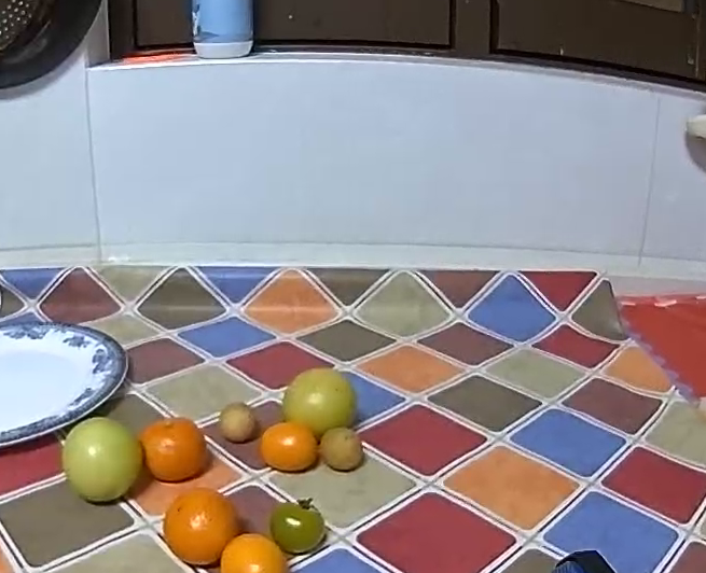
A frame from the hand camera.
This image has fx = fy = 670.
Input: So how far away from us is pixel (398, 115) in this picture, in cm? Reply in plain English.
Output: 64.0 cm, roughly.
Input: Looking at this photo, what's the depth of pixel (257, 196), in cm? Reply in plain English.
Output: I'd say 65.7 cm.
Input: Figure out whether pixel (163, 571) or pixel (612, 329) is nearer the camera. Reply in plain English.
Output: Pixel (163, 571), it seems.
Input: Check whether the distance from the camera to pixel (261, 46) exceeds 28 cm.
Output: yes
